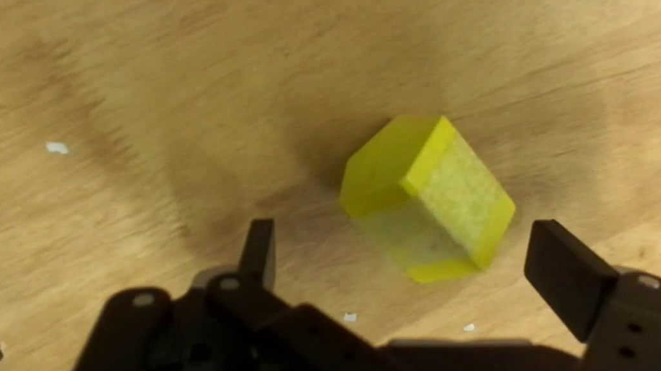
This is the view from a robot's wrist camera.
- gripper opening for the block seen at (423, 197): 5.5cm
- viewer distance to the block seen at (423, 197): 12.9cm
